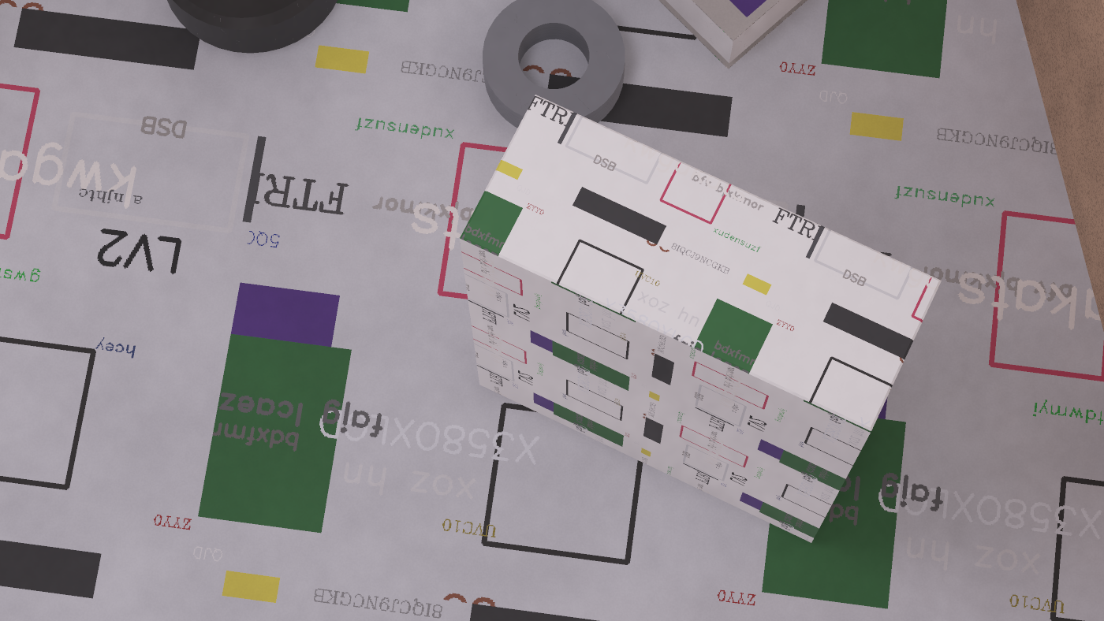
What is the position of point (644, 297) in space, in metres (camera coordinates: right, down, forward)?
(0.033, -0.005, 0.839)

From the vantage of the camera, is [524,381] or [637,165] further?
[524,381]

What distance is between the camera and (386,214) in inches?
42.09

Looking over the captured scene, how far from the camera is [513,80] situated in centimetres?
106.6

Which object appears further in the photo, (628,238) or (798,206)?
(798,206)

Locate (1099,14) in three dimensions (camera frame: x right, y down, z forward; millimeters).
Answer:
(223, -120, 973)

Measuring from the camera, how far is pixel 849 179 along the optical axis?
1073mm

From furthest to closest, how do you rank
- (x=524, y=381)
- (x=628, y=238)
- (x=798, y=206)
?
(x=798, y=206)
(x=524, y=381)
(x=628, y=238)

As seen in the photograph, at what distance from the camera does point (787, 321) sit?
837 mm

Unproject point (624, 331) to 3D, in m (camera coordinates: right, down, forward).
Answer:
(0.026, 0.007, 0.857)

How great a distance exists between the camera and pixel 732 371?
0.839 meters

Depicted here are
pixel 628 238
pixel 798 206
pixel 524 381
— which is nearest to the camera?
pixel 628 238

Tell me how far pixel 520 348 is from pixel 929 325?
206 millimetres

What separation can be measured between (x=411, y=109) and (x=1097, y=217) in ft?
1.009

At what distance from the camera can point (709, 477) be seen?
1.004 metres

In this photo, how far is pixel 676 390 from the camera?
2.949ft

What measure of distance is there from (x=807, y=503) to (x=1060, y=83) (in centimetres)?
23.0

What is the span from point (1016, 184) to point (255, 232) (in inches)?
13.45

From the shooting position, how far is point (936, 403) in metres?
1.044

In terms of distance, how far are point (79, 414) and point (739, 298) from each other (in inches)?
13.56

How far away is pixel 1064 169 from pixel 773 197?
0.428 feet

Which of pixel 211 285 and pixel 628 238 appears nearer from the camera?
pixel 628 238

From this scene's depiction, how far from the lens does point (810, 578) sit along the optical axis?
40.26 inches
